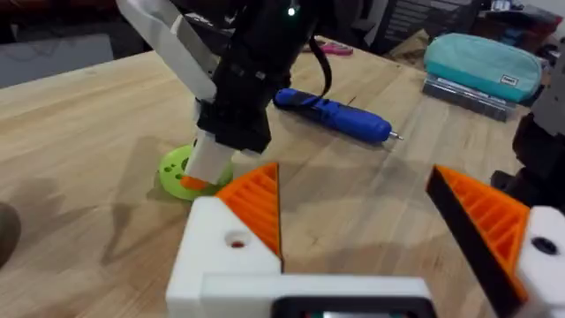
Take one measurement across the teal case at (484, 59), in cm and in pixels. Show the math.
Real span ≈ 11.2 cm
Edges: (476, 88), (491, 41)
Apparent span = √((491 − 476)² + (88 − 41)²) = 49 px
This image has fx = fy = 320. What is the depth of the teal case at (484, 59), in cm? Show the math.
Depth = focal length × real span / apparent span = 320 × 11.2 / 49 = 73.1 cm
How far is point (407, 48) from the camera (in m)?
1.445
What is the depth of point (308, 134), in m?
0.534
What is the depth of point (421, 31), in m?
1.471
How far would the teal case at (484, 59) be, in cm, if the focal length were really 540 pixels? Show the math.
Depth = focal length × real span / apparent span = 540 × 11.2 / 49 = 123.4 cm
